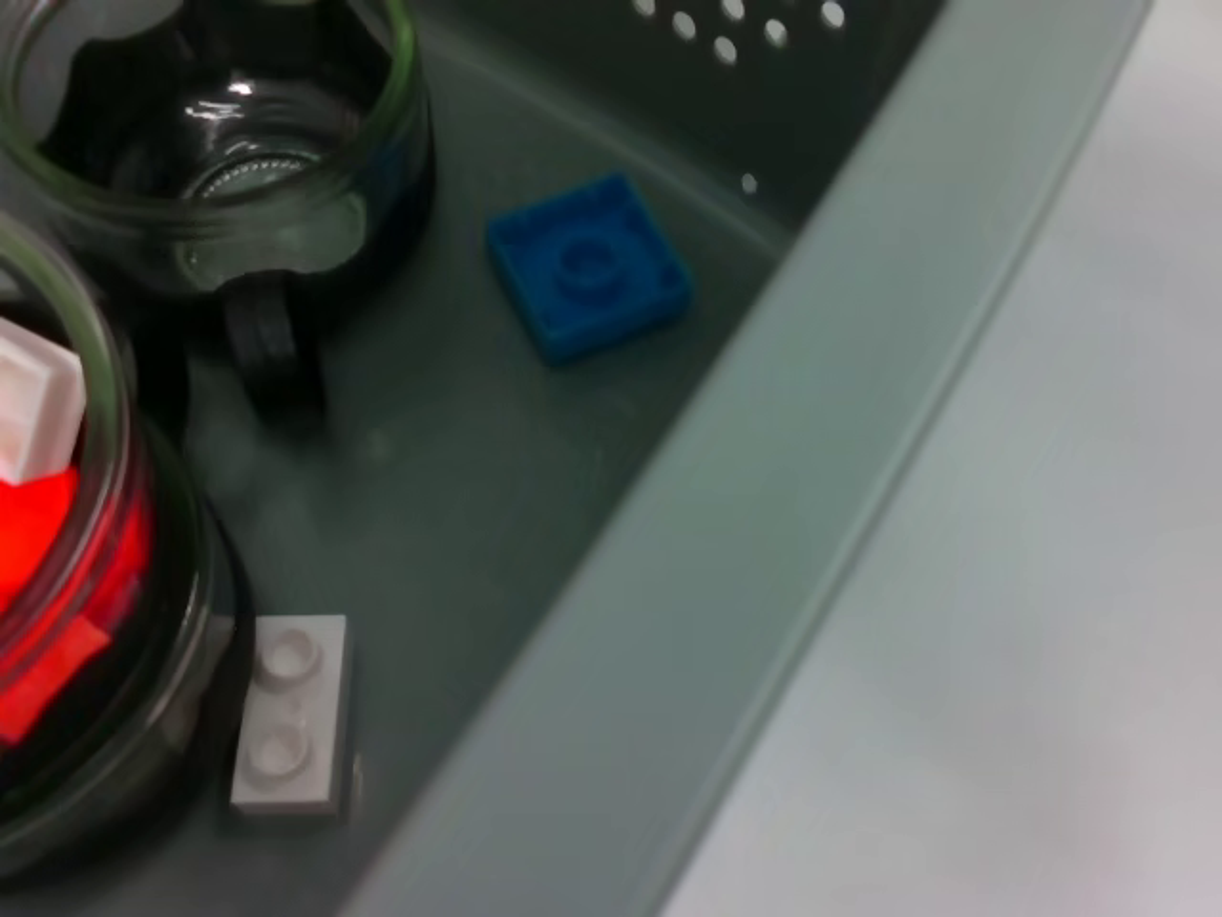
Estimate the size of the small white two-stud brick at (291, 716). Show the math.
Actual size ≈ 3.3 cm
Endpoints: (284, 815), (299, 615)
Size in pixels = √((299 − 284)² + (815 − 615)²) = 201 px
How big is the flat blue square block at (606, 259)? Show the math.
Actual size ≈ 3.4 cm
Endpoints: (510, 301), (661, 236)
Size in pixels = √((661 − 510)² + (301 − 236)²) = 164 px
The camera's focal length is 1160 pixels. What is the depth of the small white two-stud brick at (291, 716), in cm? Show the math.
Distance from the camera = focal length × actual size / size in pixels = 1160 × 3.3 / 201 = 19.0 cm
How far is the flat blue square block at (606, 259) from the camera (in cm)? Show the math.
Distance from the camera = focal length × actual size / size in pixels = 1160 × 3.4 / 164 = 24.0 cm
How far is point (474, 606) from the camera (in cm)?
21.3
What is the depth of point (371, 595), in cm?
21.4
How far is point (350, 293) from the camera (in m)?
0.22
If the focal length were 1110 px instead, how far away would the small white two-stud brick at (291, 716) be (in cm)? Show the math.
Distance from the camera = focal length × actual size / size in pixels = 1110 × 3.3 / 201 = 18.2 cm
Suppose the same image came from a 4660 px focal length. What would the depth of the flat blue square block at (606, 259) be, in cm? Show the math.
Distance from the camera = focal length × actual size / size in pixels = 4660 × 3.4 / 164 = 96.6 cm
